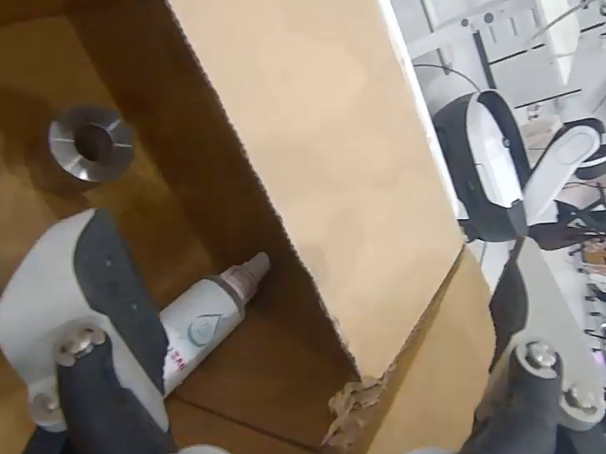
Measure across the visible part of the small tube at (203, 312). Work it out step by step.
Physical span ≈ 3.8 cm
Edges: (183, 293), (228, 336)
Apparent span = sqrt((228 - 183)^2 + (336 - 293)^2) = 62 px
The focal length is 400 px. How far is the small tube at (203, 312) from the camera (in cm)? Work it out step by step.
Distance from the camera = focal length * physical span / apparent span = 400 * 3.8 / 62 = 24.5 cm
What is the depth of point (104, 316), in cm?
8.2
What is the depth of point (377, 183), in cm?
18.8
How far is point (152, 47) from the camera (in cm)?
25.1
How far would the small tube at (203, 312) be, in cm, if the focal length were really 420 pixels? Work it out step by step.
Distance from the camera = focal length * physical span / apparent span = 420 * 3.8 / 62 = 25.7 cm
